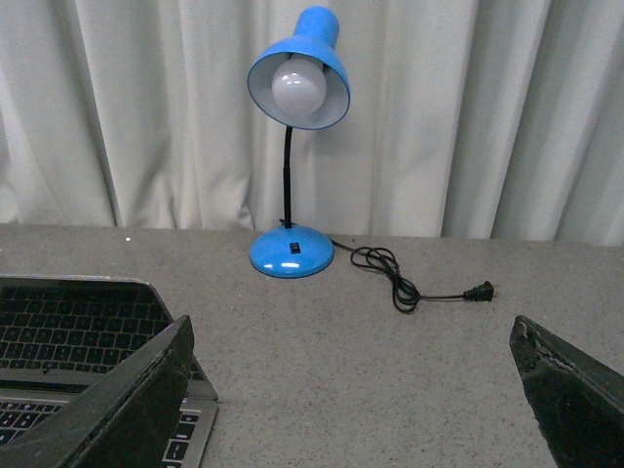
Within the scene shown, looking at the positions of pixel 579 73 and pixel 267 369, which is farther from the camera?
pixel 579 73

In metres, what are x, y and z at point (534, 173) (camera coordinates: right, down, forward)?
(0.373, -0.110, 0.645)

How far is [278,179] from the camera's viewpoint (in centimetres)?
66.5

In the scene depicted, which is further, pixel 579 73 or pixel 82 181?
pixel 82 181

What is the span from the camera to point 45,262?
636mm

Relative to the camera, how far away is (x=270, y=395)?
0.413 meters

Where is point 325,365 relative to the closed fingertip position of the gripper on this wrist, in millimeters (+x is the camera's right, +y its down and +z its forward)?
(7, 123, 346)

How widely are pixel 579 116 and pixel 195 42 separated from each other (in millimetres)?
580

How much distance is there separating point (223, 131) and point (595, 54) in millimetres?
552

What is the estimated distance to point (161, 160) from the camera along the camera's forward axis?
0.690 metres

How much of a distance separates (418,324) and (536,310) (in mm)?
168

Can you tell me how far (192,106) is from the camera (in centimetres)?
59.3

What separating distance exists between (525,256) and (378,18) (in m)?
0.436

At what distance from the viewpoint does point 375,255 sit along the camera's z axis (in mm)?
630

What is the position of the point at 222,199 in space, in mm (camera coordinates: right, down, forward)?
(-157, -69, 680)

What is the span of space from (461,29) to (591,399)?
57.9 centimetres

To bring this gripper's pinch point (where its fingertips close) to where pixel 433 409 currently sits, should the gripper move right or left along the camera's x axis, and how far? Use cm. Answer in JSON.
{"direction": "right", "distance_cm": 11.6}

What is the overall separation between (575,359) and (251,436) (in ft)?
1.164

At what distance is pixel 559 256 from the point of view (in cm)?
63.2

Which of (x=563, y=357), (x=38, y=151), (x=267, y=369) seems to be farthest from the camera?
(x=38, y=151)

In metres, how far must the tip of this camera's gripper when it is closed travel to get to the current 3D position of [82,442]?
0.060

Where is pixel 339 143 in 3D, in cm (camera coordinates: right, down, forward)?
(4.4, -15.3, 62.5)

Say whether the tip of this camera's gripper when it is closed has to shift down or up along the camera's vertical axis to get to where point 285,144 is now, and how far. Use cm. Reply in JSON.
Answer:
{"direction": "up", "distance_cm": 16.6}

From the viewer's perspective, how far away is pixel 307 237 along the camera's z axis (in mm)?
640

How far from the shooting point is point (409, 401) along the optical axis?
40.4cm

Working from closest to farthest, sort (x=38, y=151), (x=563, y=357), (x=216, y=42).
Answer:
1. (x=563, y=357)
2. (x=216, y=42)
3. (x=38, y=151)

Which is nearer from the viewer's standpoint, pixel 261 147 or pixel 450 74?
pixel 450 74
